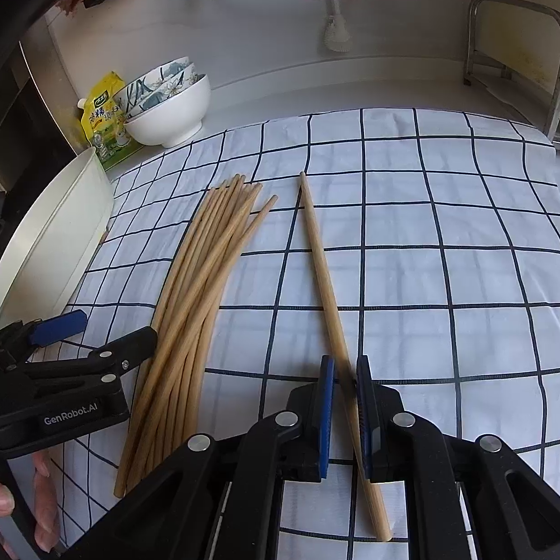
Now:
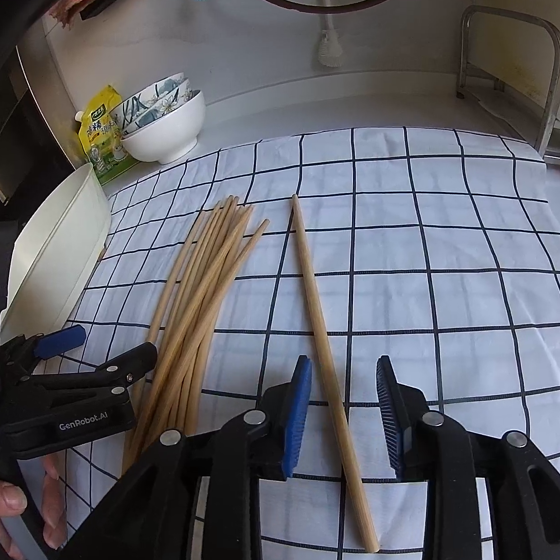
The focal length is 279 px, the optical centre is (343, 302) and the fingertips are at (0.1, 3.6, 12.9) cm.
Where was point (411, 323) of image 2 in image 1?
[425, 298]
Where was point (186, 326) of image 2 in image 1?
[190, 303]
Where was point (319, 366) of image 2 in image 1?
[329, 342]
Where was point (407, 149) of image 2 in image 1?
[416, 130]
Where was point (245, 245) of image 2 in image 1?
[251, 221]
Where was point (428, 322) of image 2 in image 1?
[442, 297]
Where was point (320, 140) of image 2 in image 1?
[328, 120]
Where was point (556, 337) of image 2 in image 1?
out of view
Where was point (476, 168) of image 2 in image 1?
[486, 150]
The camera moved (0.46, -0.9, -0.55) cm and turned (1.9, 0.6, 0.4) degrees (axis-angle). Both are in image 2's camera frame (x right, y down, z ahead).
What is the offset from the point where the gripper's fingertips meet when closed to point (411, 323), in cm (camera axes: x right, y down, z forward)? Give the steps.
Match in image 1: (425, 298)
Lens distortion: small
Corrected for the turn = (425, 298) rotated by (-1.9, -0.6, -0.4) degrees = (422, 307)
Shift in y = 307 − 323 = -16 px
Pixels from centre = 307 − 302 = 5 px
Depth = (focal length × move down − pixels from centre × move ahead) ÷ shift = (279 × (-0.9) − 5 × (-0.55)) ÷ (-16) = (-251.1 − (-2.75)) ÷ (-16) = -248.35 ÷ (-16) = 15.5 cm
Right of the camera = (x − centre x) × depth ÷ focal length = (411 − 343) × 15.5 ÷ 279 = 3.8 cm
Down from the camera = (y − centre y) × depth ÷ focal length = (323 − 302) × 15.5 ÷ 279 = 1.2 cm
Offset = (right, down, depth) − fingertips = (3.8, 1.2, 15.5) − (0.1, 3.6, 12.9) = (3.7, -2.4, 2.6) cm
If I closed now, would that point be between the fingertips? no
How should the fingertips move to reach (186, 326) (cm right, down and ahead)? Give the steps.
Match in image 1: (190, 303)
Lens distortion: too large to triangulate
Depth by eye ≈ 15.5 cm
Right of the camera ≈ -9.9 cm
Down from the camera ≈ 1.5 cm
Offset = (right, down, depth) − fingertips = (-9.9, 1.5, 15.5) − (0.1, 3.6, 12.9) = (-10.0, -2.1, 2.6) cm
If I closed now, would that point be between the fingertips? no
